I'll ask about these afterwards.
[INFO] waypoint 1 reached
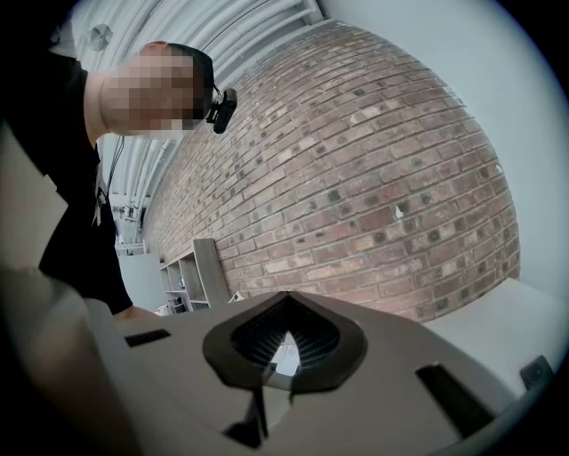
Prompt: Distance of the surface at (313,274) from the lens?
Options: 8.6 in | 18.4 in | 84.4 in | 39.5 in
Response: 18.4 in

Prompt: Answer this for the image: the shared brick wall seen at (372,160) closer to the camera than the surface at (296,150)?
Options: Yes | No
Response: Yes

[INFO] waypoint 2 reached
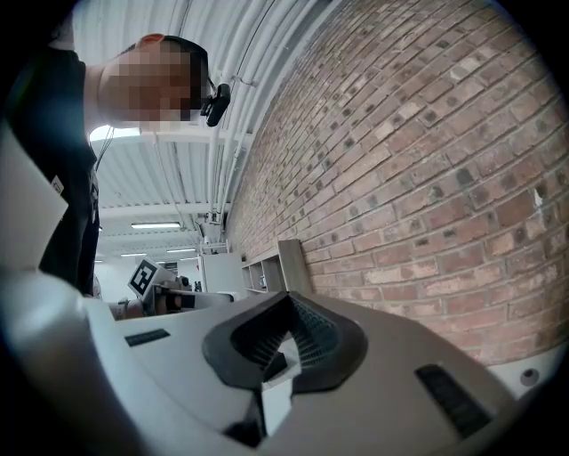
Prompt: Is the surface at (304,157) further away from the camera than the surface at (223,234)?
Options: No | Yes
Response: No

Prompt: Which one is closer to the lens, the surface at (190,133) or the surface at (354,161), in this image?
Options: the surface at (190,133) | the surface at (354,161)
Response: the surface at (354,161)

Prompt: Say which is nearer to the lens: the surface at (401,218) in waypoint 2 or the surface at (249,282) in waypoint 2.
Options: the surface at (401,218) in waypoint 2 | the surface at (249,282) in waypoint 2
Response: the surface at (401,218) in waypoint 2

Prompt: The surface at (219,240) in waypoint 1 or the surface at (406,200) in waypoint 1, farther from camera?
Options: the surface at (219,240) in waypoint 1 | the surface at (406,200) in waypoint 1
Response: the surface at (219,240) in waypoint 1

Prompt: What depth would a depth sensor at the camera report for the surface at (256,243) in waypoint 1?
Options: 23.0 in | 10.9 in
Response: 23.0 in

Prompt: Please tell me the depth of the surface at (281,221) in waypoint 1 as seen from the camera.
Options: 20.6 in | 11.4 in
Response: 20.6 in

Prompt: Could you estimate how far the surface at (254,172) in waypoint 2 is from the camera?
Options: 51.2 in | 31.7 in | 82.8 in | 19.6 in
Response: 51.2 in

